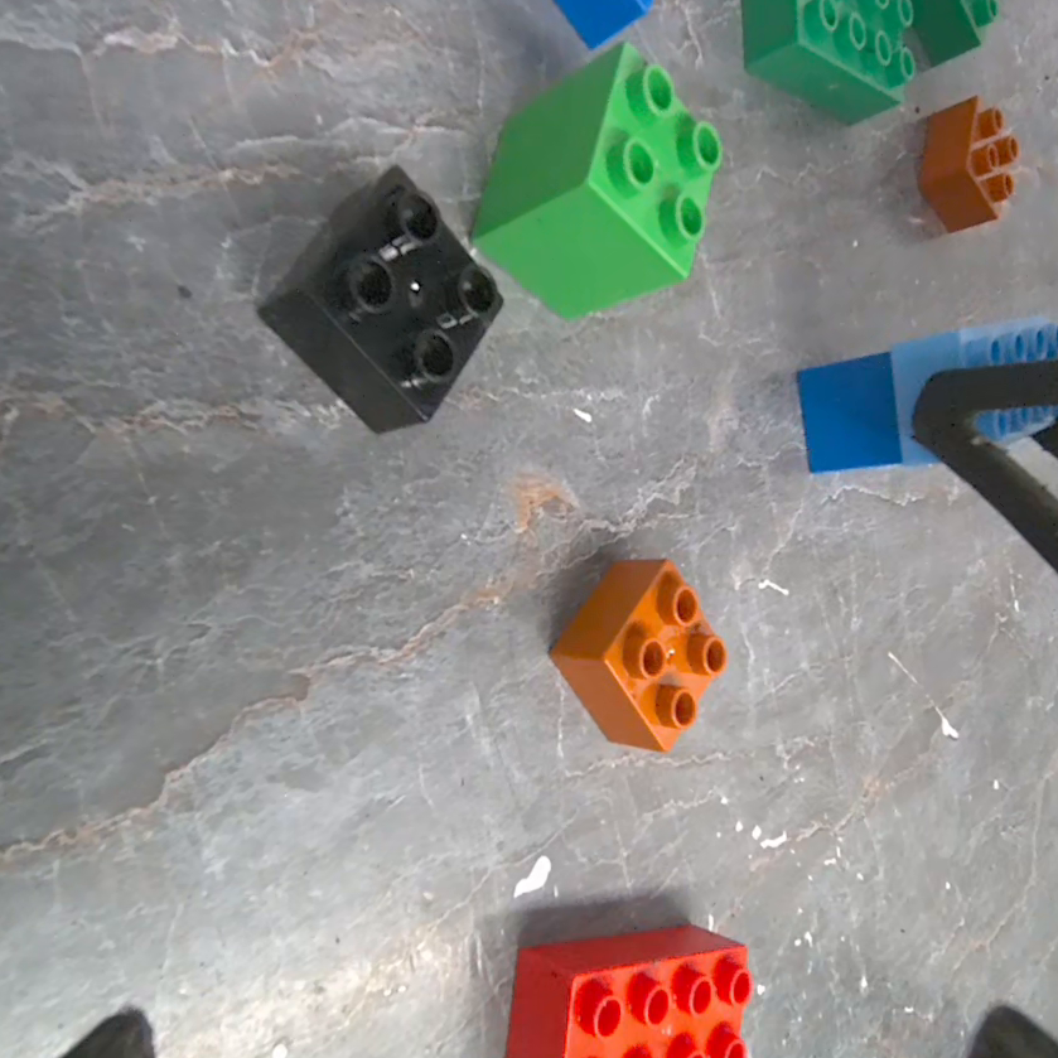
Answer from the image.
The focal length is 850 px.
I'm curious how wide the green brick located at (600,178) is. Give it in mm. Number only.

51

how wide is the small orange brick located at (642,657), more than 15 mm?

Yep

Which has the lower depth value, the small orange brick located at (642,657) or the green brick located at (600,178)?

green brick

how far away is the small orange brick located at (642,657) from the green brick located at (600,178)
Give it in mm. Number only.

93

